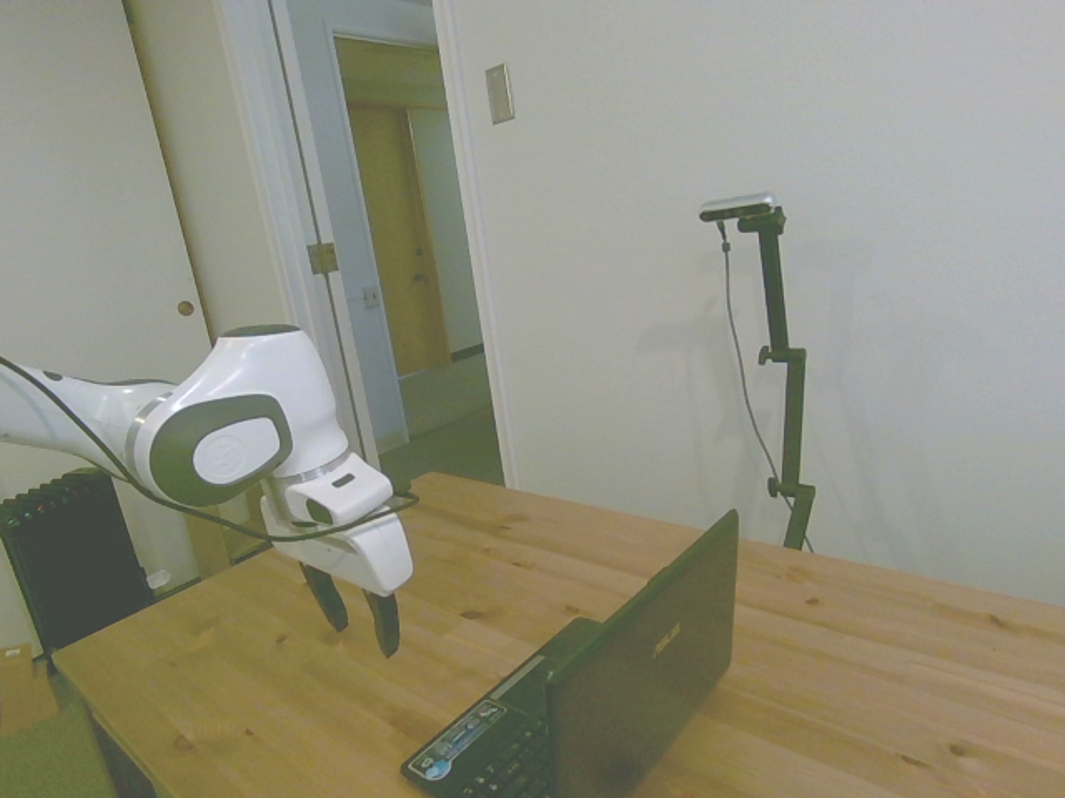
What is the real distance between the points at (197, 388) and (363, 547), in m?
0.192
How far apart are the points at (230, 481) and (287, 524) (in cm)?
17.2
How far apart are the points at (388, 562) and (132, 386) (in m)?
0.282
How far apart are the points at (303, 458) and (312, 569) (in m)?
0.167
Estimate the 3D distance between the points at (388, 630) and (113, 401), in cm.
33.1
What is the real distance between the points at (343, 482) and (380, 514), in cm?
4.4
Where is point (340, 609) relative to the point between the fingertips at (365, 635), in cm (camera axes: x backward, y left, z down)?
-2.1, 3.3, -2.2
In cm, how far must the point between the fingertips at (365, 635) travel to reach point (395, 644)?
4.8
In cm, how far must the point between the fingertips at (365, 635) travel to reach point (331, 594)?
5.8
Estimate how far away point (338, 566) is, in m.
0.633
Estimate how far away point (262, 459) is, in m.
0.536
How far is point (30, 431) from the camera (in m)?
0.514
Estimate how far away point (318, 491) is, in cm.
58.6
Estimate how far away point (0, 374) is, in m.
0.492
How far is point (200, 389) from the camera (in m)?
0.524
